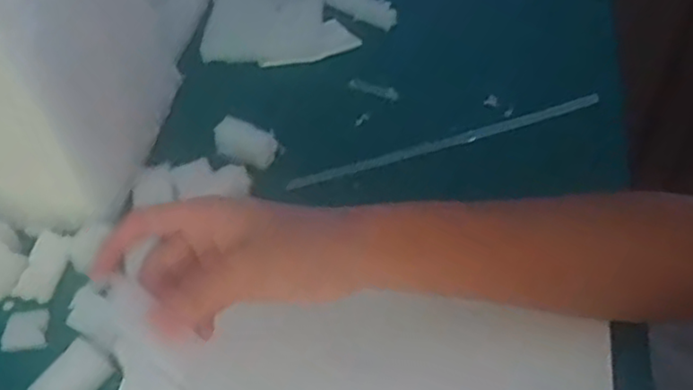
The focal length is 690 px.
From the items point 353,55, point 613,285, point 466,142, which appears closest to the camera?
point 613,285

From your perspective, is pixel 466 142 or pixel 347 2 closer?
pixel 466 142

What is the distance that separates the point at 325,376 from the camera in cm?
45.7

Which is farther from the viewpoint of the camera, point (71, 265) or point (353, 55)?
point (353, 55)

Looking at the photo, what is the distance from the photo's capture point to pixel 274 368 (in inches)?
17.63

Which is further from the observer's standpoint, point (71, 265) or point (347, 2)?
point (347, 2)

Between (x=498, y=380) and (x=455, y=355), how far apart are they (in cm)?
2.9

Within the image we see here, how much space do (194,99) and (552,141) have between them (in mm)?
334

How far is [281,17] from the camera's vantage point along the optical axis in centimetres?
71.8

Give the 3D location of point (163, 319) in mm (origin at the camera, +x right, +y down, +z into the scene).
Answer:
(-107, 72, 393)

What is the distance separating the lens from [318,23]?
2.369ft

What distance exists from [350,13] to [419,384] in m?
0.400

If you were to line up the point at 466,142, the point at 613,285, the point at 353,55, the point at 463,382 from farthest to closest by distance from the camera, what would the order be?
the point at 353,55
the point at 466,142
the point at 463,382
the point at 613,285

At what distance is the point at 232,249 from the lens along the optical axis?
380 mm

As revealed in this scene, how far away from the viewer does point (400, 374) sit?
18.23 inches

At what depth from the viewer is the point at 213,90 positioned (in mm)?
680

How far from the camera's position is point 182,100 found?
0.680 m

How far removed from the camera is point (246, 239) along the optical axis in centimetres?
37.8

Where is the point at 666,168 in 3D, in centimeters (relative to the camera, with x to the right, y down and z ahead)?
(50.6, -4.5, 119.6)

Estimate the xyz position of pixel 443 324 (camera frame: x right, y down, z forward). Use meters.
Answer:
(0.061, 0.085, 0.472)

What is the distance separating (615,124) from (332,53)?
0.841 ft

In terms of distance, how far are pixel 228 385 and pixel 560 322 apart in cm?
21.3

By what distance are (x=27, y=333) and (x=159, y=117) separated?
227 mm
